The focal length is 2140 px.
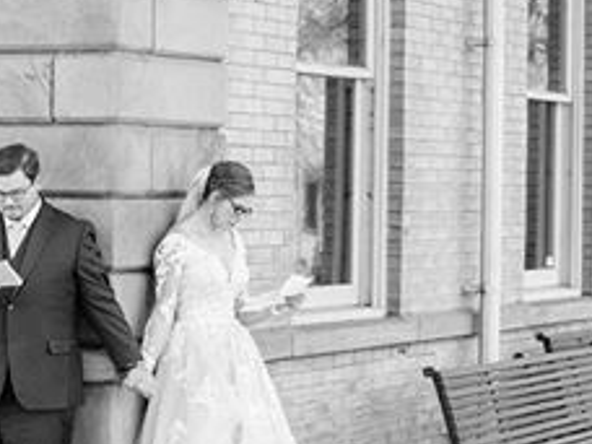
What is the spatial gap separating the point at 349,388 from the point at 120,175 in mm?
2576

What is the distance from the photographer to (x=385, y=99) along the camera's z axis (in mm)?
11390

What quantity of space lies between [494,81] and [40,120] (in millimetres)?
3952

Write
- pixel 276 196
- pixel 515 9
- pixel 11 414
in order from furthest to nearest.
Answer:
pixel 515 9 > pixel 276 196 > pixel 11 414

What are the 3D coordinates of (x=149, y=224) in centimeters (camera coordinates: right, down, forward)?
(-61, 1, 882)

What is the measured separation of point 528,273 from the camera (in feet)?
44.7

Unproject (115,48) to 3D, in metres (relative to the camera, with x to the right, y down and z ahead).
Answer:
(-0.73, -0.70, 8.60)

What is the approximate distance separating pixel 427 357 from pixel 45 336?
3725mm

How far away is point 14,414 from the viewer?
8388 millimetres

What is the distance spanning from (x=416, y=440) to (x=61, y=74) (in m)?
3.69

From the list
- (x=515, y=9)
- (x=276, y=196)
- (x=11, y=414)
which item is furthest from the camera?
(x=515, y=9)

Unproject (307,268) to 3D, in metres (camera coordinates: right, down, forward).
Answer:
(0.06, 0.24, 10.96)

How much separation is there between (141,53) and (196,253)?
2.79 ft

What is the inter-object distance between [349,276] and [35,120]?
3028 millimetres

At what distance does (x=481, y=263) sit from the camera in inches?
476

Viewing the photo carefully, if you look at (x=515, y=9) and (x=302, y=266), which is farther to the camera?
(x=515, y=9)

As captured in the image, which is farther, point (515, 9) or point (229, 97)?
point (515, 9)

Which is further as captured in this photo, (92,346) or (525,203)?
(525,203)

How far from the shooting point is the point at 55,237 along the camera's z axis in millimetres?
8417

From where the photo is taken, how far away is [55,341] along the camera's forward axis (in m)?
8.39

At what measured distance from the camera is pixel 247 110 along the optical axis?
32.3ft

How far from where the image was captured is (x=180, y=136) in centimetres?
904

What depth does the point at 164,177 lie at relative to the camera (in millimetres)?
8897
